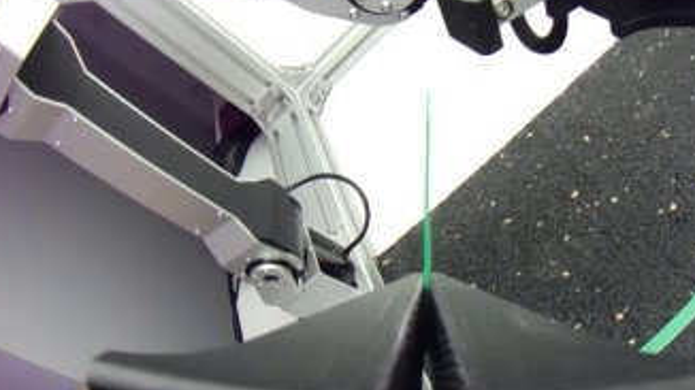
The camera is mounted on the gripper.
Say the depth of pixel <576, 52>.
~43.5 centimeters

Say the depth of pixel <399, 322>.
~7.3 centimeters

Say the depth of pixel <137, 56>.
~157.9 centimeters

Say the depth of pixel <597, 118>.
~37.7 centimeters

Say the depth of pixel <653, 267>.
~29.2 centimeters

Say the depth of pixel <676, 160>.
~30.8 centimeters

